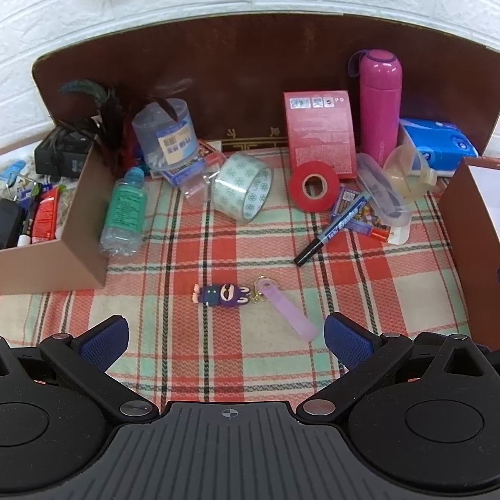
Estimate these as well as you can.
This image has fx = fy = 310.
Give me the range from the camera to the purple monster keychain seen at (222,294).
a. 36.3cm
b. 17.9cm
a.
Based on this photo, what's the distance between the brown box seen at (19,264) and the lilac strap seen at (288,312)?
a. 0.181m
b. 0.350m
b.
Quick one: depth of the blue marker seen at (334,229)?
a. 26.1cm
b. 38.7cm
b.
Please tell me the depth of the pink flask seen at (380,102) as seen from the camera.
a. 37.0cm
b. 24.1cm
a.
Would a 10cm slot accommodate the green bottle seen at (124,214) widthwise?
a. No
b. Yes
b.
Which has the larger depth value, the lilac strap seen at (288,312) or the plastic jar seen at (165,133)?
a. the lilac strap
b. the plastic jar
b.
